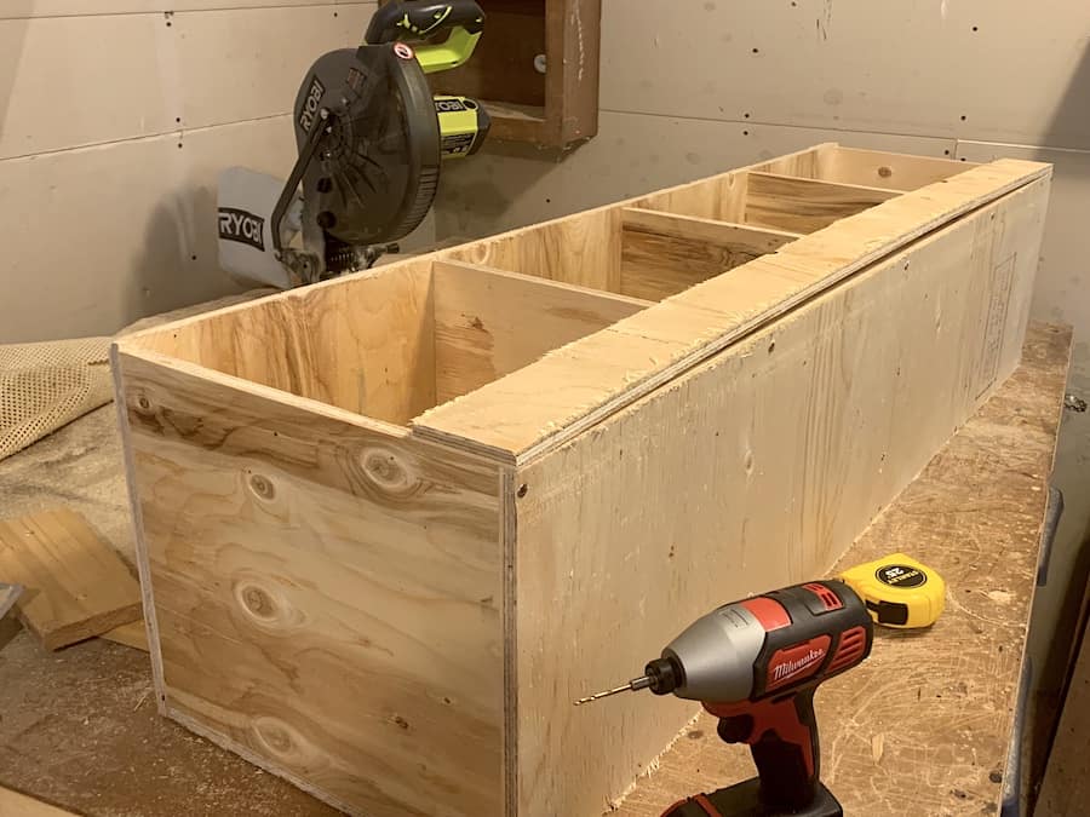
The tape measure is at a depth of 1.244 m.
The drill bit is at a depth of 0.932 m.
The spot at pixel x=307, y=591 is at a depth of 1.009 m.
